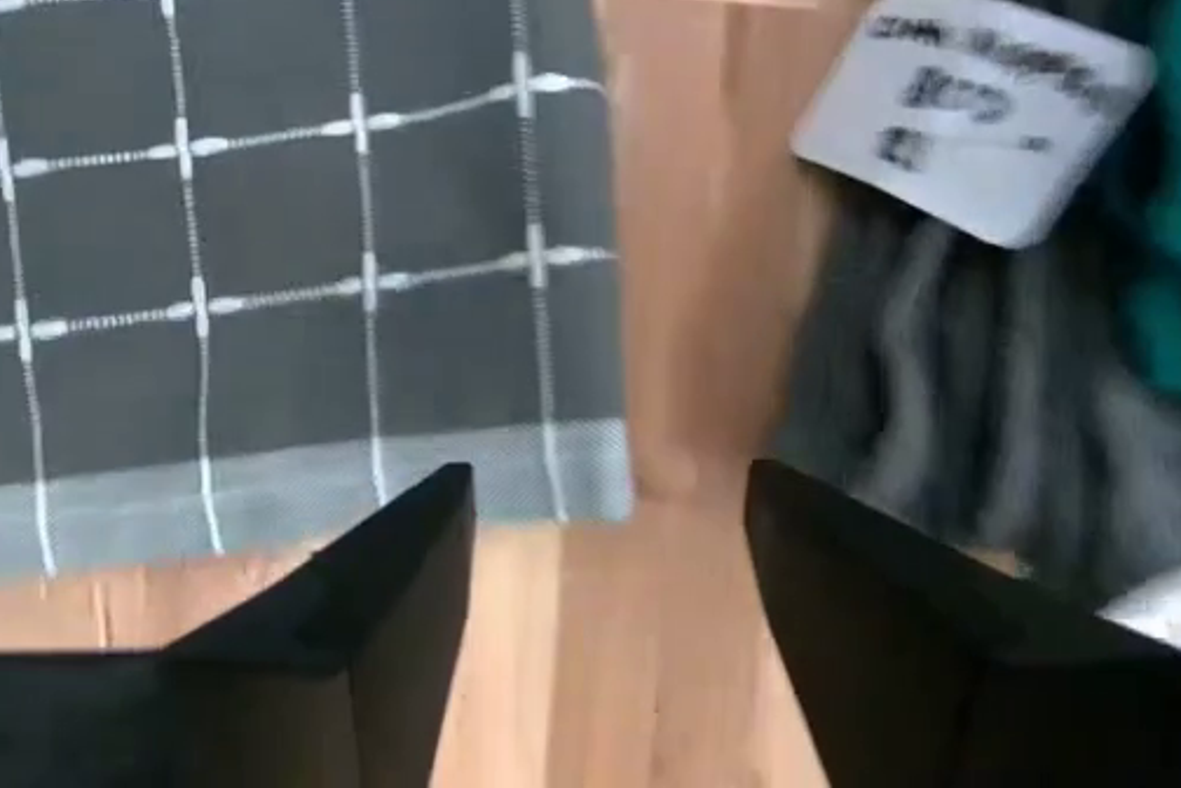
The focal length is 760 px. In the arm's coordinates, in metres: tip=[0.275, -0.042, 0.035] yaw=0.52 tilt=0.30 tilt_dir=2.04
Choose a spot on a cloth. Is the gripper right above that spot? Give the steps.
Cloth: pixel (1006, 444)
Spot straight below the gripper: (594, 445)
Gap right in the image ≈ 0.067 m
Gap up in the image ≈ 0.004 m
Image right, in the arm's axes = (cos(yaw), sin(yaw)) = (cos(0.52), sin(0.52)) = (0.868, 0.497)
Image up, in the arm's axes = (-sin(yaw), cos(yaw)) = (-0.497, 0.868)
Move = gap right × image right + gap up × image up = 0.067 × (0.868, 0.497) + 0.004 × (-0.497, 0.868) = (0.056, 0.037) m
Target = tip + move = (0.275, -0.042) + (0.056, 0.037) = (0.331, -0.005) m
Distance to move = √(0.056² + 0.037²) = 0.067 m
Lined up (within 0.02 m)? 0.067 ≥ 0.02, so no
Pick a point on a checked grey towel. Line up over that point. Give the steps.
Checked grey towel: pixel (209, 268)
Spot straight below the gripper: (594, 445)
Gap right in the image ≈ -0.077 m
Gap up in the image ≈ 0.035 m
Image right, in the arm's axes = (cos(yaw), sin(yaw)) = (cos(0.52), sin(0.52)) = (0.868, 0.497)
Image up, in the arm's axes = (-sin(yaw), cos(yaw)) = (-0.497, 0.868)
Move = gap right × image right + gap up × image up = -0.077 × (0.868, 0.497) + 0.035 × (-0.497, 0.868) = (-0.084, -0.008) m
Target = tip + move = (0.275, -0.042) + (-0.084, -0.008) = (0.191, -0.050) m
Distance to move = √((-0.084)² + (-0.008)²) = 0.084 m
Already lined up (within 0.02 m)? 0.084 ≥ 0.02, so no
